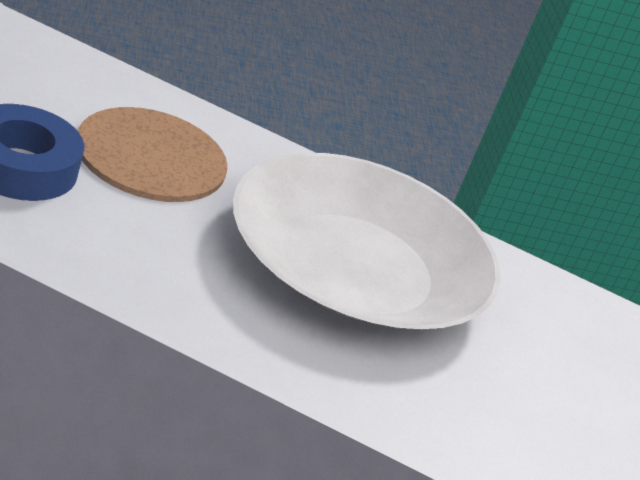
Given 180 cm, is the coaster at (152,154) nearer the camera than that?
Answer:
yes
How far would I have to move to get from the plate at (366,241) to the spot at pixel (386,288) in a straight line?
Answer:
roughly 4.1 cm
What is the depth value of the plate at (366,241)?
Answer:
roughly 77.2 cm
